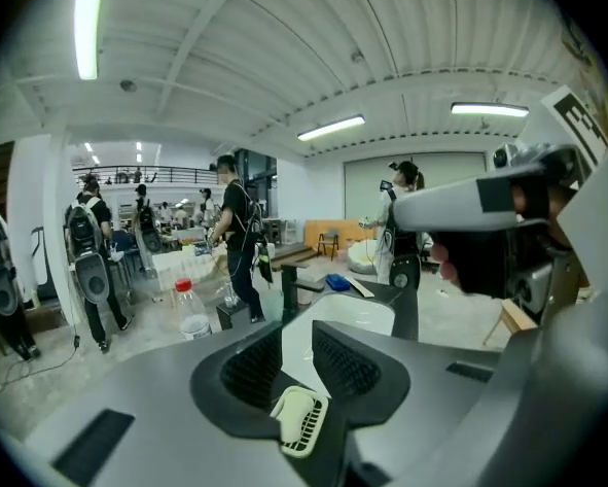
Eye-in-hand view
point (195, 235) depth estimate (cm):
292.3
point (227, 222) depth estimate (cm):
114.5
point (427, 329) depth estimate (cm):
137.6
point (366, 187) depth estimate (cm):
414.6
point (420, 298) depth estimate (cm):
202.9
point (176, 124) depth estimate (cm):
170.0
